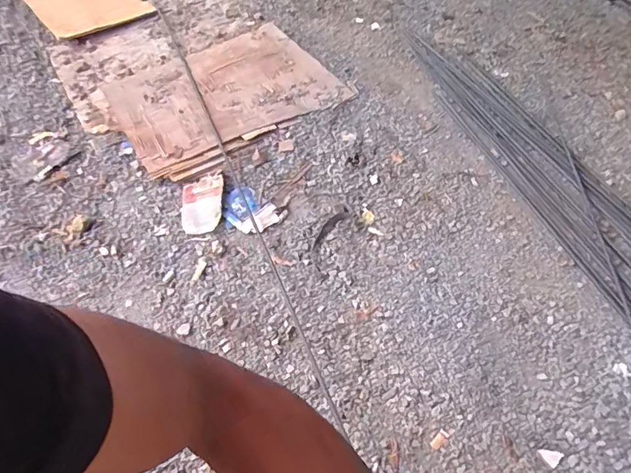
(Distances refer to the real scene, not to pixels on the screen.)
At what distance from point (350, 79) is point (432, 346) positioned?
2.205ft

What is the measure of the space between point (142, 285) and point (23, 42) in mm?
971

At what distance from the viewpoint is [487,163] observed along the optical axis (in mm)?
859

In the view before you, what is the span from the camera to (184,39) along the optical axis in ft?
4.037

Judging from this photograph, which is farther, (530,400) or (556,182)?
(556,182)

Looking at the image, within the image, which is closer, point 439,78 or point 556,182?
point 556,182

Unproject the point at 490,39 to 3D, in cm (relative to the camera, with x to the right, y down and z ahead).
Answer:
(44.7, -50.3, 113.6)

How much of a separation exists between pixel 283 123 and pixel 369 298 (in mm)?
445

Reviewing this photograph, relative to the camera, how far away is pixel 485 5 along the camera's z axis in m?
1.232

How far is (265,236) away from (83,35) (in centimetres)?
90.1

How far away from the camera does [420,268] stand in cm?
72.6

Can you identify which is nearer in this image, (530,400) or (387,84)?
(530,400)

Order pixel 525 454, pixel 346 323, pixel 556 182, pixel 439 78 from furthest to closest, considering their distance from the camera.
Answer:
pixel 439 78
pixel 556 182
pixel 346 323
pixel 525 454

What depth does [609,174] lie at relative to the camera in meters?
0.818

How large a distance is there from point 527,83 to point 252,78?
0.632 meters

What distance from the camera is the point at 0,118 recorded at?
1075 mm

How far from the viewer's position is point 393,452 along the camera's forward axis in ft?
1.828

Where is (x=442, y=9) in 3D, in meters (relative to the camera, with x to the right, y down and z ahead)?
(0.354, -0.629, 1.235)

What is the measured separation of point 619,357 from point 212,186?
70.4 centimetres

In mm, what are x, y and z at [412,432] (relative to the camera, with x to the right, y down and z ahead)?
(125, 251, 571)

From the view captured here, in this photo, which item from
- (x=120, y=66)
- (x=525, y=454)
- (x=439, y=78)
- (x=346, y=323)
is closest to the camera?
(x=525, y=454)

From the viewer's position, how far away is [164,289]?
736mm

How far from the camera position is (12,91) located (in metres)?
1.148
